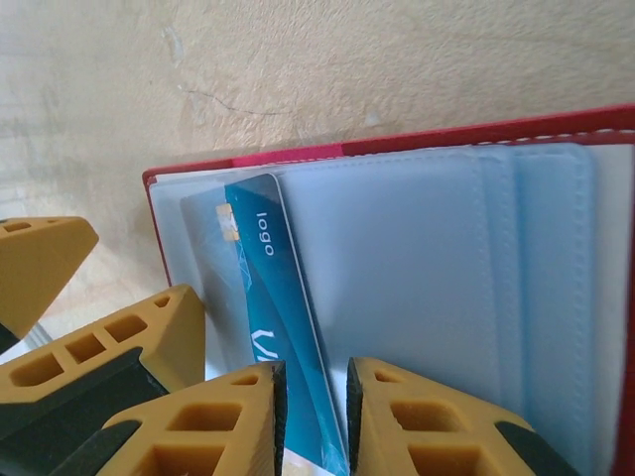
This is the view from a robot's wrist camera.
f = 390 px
[request] How far into the scene is the teal-blue credit card at (283, 288), counting from the camera? Tell me briefly.
[reply] About 10.7cm from the camera.
[request] How far into the scene is the point at (323, 84), counting from the camera? Tell me briefly.
[reply] About 9.1cm from the camera.
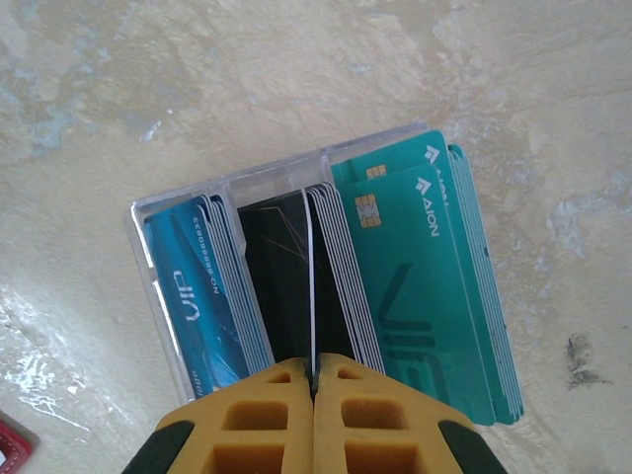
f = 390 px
[request] How far into the scene is the point at (213, 375), counting from the camera? Tell me briefly.
[reply] About 15.0cm from the camera.
[request] How far into the scene is the point at (39, 244), counting from the camera? Tell me briefly.
[reply] About 17.0cm from the camera.
